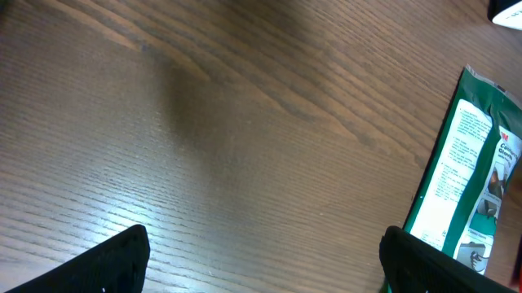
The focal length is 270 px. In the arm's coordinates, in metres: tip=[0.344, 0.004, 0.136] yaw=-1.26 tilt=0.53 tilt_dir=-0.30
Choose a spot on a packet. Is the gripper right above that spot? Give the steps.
Packet: at (465, 179)
Going straight down, the gripper lands at: (209, 178)
Error right in the picture ~ 0.300 m
Error up in the picture ~ -0.011 m
Picture right, in the arm's axes = (cos(yaw), sin(yaw)) = (cos(-1.26), sin(-1.26)) = (0.306, -0.952)
Picture up, in the arm's axes = (-sin(yaw), cos(yaw)) = (0.952, 0.306)
Move = error right * picture right + error up * picture up = 0.300 * (0.306, -0.952) + (-0.011) * (0.952, 0.306) = (0.081, -0.289) m
Goal = tip + move = (0.344, 0.004) + (0.081, -0.289) = (0.425, -0.285) m
Length of the move = sqrt(0.081**2 + (-0.289)**2) = 0.300 m
Lined up (within 0.02 m)? 0.300 >= 0.02, so no
